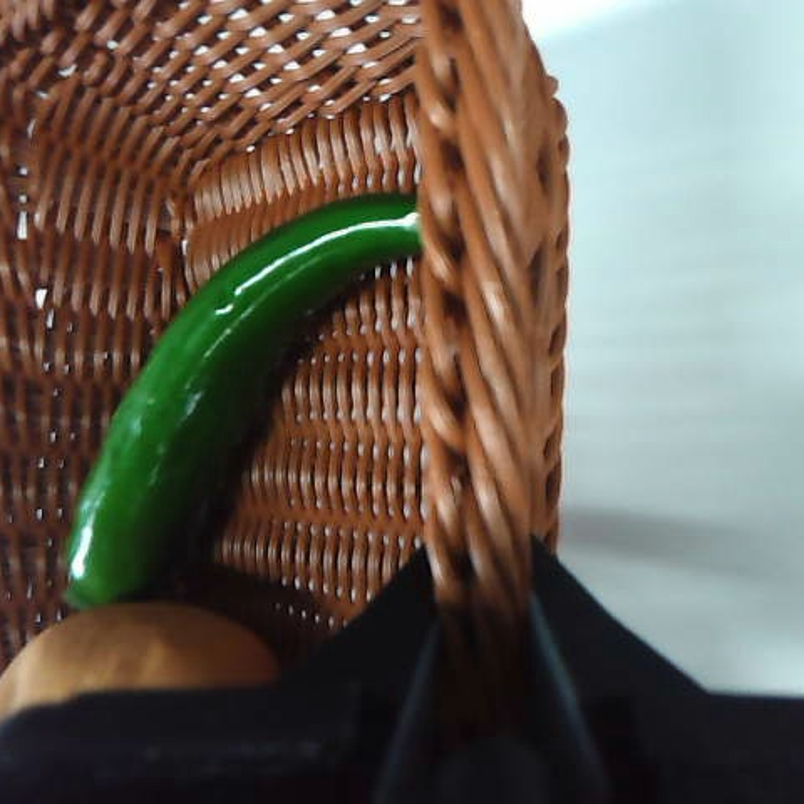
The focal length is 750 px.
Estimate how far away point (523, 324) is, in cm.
10.5
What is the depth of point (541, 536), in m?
0.12
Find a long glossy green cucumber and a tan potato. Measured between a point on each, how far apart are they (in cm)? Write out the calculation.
Long glossy green cucumber: at (220, 404), depth ≈ 19.3 cm
Tan potato: at (119, 662), depth ≈ 16.8 cm
Offset in the image plane ≈ 5.8 cm
Depth offset = 19.3 − 16.8 = 2.5 cm
Straight-line distance = √(offset in the image plane² + depth offset²) = √(5.8² + 2.5²) = 6.3 cm
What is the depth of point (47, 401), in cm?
22.6
